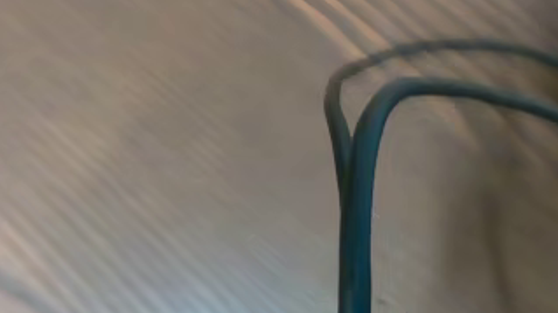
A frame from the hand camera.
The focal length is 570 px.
Say the depth of the point at [303, 44].
~29.1 cm
How long would a straight line from the point at [105, 250] to the point at [147, 245] be?
~2.0 cm
Distance of the point at [93, 95] from the lens?
~30.0 cm
